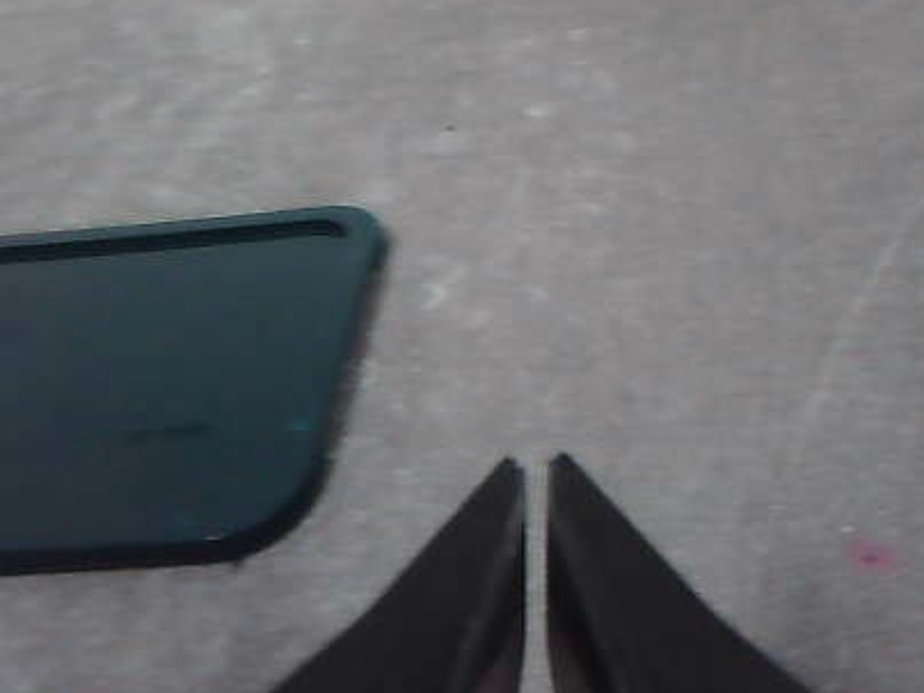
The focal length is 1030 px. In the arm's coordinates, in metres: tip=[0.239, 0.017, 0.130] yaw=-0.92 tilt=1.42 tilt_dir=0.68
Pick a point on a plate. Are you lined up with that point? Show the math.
Plate: at (56, 396)
Spot straight below the gripper: below the picture
Offset right in the picture ≈ -0.169 m
Offset up in the picture ≈ 0.168 m
Picture right, in the arm's axes = (cos(yaw), sin(yaw)) = (cos(-0.92), sin(-0.92)) = (0.606, -0.796)
Picture up, in the arm's axes = (-sin(yaw), cos(yaw)) = (0.796, 0.606)
Move = offset right × picture right + offset up × picture up = -0.169 × (0.606, -0.796) + 0.168 × (0.796, 0.606) = (0.031, 0.236) m
Goal = tip + move = (0.239, 0.017) + (0.031, 0.236) = (0.270, 0.253) m
Distance to move = √(0.031² + 0.236²) = 0.238 m
Lined up (within 0.02 m)? 0.238 ≥ 0.02, so no
